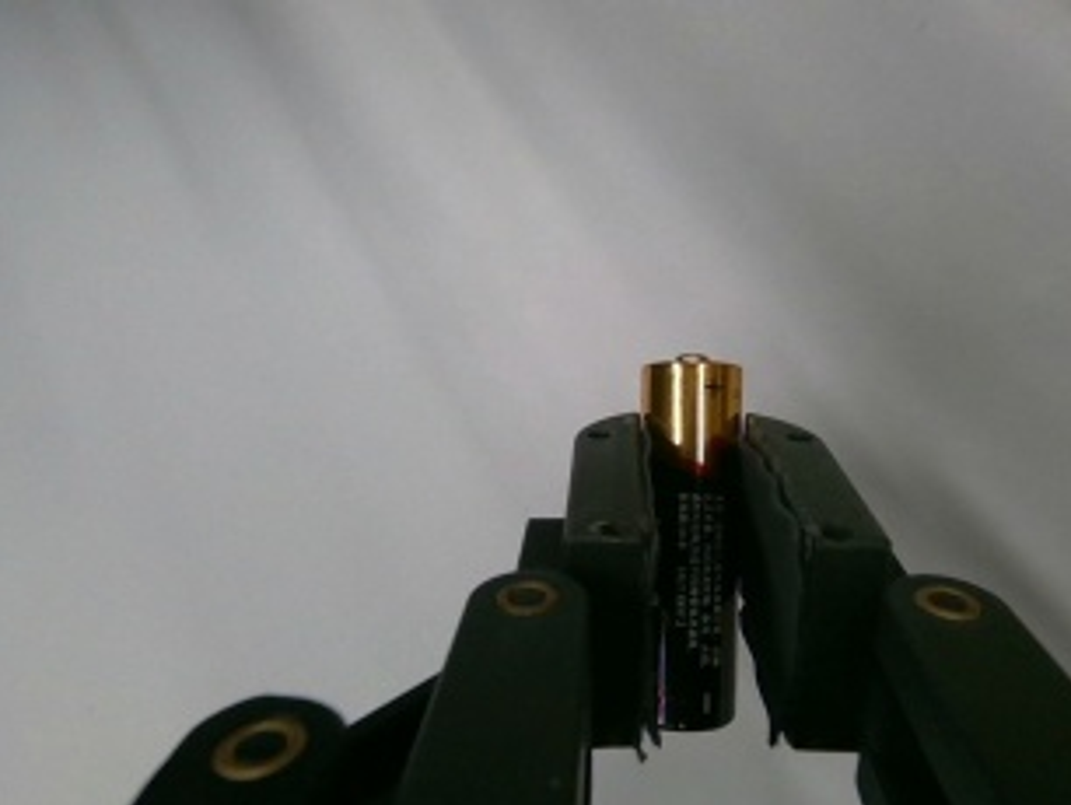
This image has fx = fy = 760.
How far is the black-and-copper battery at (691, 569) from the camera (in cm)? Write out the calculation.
Physical size ~ 4.4 cm
Edges: (691, 355), (691, 729)
Apparent size = 729 - 355 = 374 px
Depth = focal length * physical size / apparent size = 760 * 4.4 / 374 = 8.9 cm
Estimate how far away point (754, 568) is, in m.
0.085
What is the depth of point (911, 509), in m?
0.135
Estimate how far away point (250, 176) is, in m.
0.189
